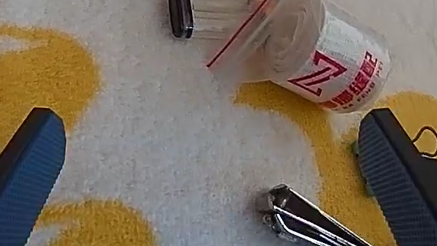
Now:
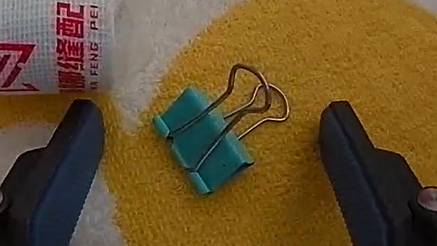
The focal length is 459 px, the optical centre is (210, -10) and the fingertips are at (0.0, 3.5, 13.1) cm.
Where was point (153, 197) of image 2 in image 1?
[342, 188]
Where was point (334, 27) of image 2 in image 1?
out of view
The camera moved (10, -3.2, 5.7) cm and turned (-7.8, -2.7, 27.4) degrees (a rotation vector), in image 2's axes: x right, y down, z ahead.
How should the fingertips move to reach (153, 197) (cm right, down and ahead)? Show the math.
Match in image 1: (342, 188)
Lens distortion: too large to triangulate
Depth ≈ 11.1 cm
Right of the camera ≈ -1.5 cm
Down from the camera ≈ 5.4 cm
From the fingertips = (right, down, depth) − fingertips = (-1.5, 5.4, 11.1) − (0.0, 3.5, 13.1) = (-1.5, 1.9, -2.0) cm
Between the fingers? maybe
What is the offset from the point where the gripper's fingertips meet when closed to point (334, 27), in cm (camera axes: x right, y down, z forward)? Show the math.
Match in image 1: out of view, so can't triangulate
Depth ≈ 14.2 cm
Right of the camera = (x − centre x) × depth ÷ focal length = (334 − 210) × 14.2 ÷ 459 = 3.8 cm
Down from the camera = (y − centre y) × depth ÷ focal length = (27 − (-10)) × 14.2 ÷ 459 = 1.1 cm
From the fingertips = (right, down, depth) − fingertips = (3.8, 1.1, 14.2) − (0.0, 3.5, 13.1) = (3.8, -2.4, 1.1) cm
Between the fingers? no
